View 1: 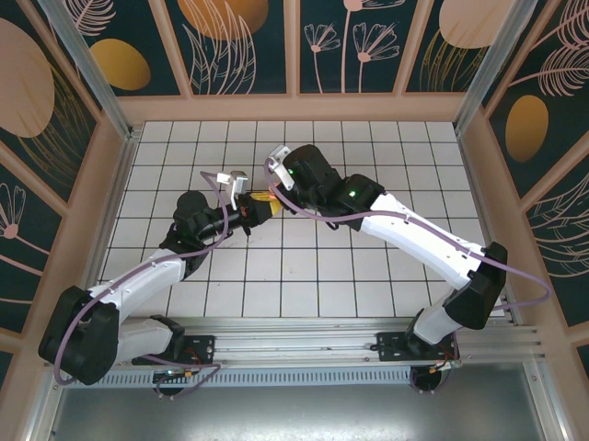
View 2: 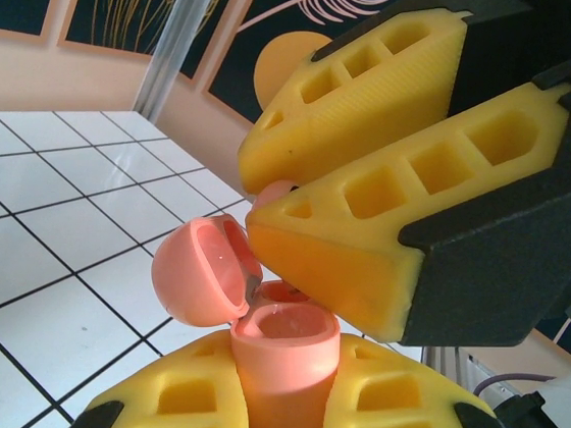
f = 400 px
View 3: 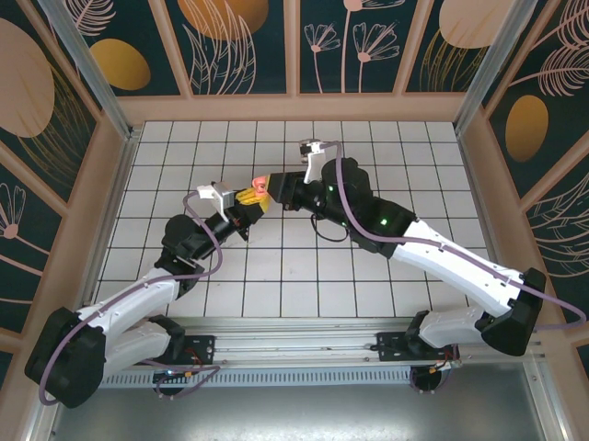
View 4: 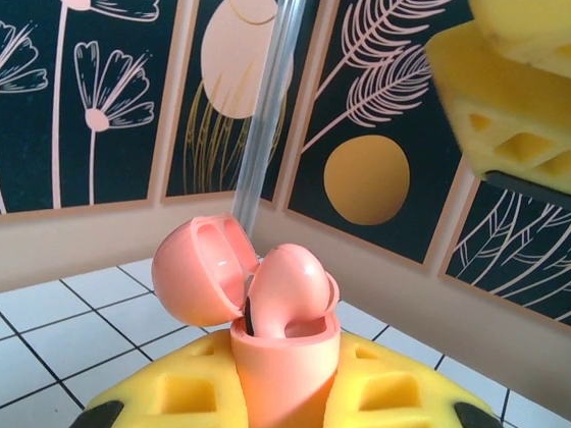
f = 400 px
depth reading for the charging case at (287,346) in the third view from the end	7 centimeters
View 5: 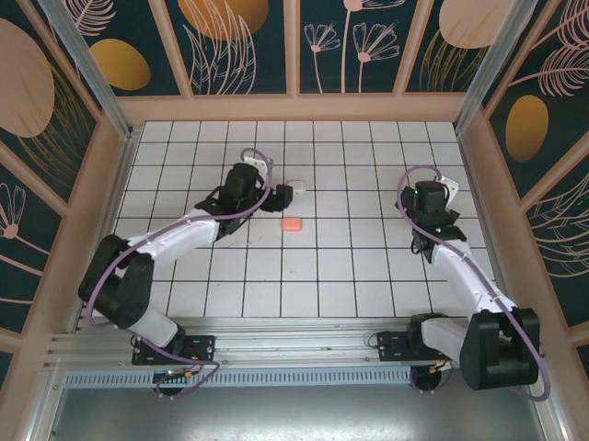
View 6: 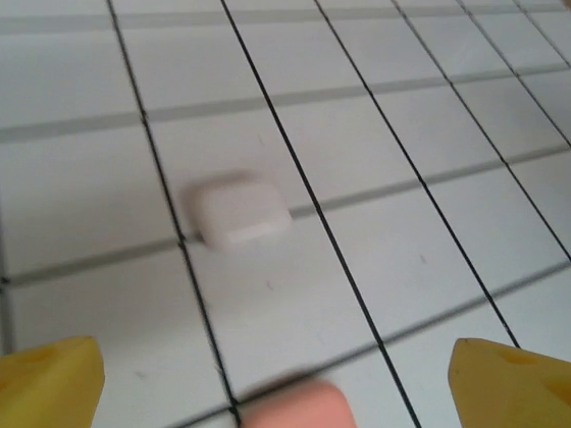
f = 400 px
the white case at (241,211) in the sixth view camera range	25 centimeters
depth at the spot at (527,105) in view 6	43 centimeters
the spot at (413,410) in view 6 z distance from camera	24 centimeters
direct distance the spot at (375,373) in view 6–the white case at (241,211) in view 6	13 centimeters
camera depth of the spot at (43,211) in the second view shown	45 centimeters
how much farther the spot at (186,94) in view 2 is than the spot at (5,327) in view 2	50 centimeters
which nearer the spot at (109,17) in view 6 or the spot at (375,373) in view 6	the spot at (375,373) in view 6
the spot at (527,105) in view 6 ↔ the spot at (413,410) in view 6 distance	34 centimeters
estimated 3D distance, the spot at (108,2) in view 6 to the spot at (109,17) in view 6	2 centimeters
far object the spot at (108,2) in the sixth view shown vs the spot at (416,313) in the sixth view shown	the spot at (108,2) in the sixth view shown
